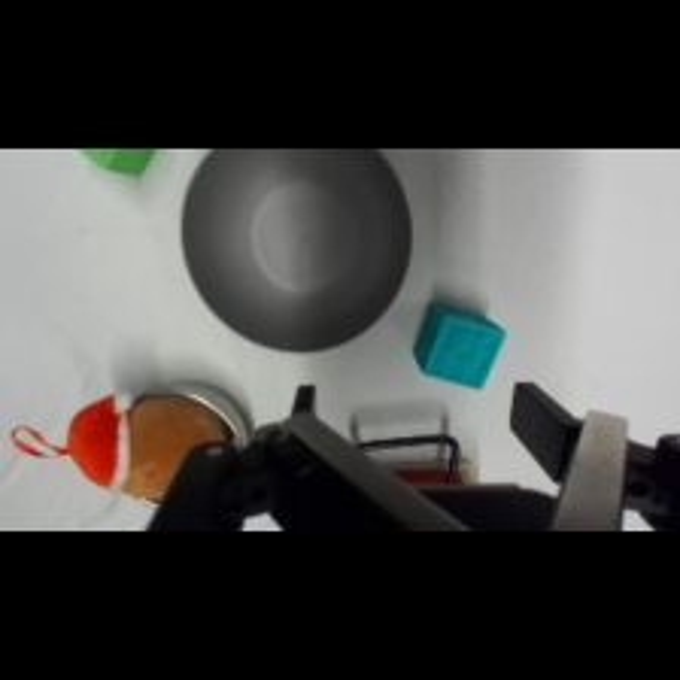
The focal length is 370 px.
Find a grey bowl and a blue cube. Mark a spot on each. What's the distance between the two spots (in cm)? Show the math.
Grey bowl: at (292, 250), depth: about 33.4 cm
Blue cube: at (459, 347), depth: about 30.5 cm
Difference across the image: about 16.8 cm
Depth difference = 33.4 - 30.5 = 2.9 cm
Distance = sqrt(difference across the image^2 + depth difference^2) = sqrt(16.8^2 + 2.9^2) = 17.0 cm
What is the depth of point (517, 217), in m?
0.327
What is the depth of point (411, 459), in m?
0.390
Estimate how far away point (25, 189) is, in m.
0.324
